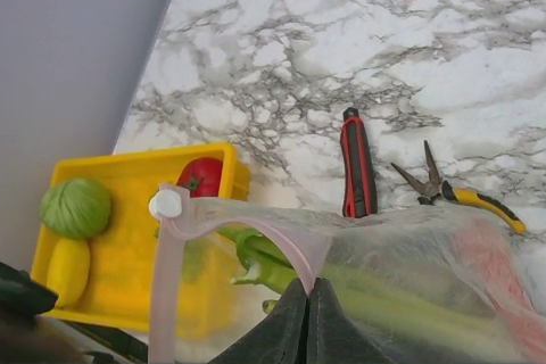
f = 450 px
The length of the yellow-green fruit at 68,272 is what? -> Around 10.3 centimeters, longest side.
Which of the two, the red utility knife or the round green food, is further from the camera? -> That would be the round green food.
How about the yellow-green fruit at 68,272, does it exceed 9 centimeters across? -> No
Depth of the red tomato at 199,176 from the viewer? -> Depth: 56.6 centimeters.
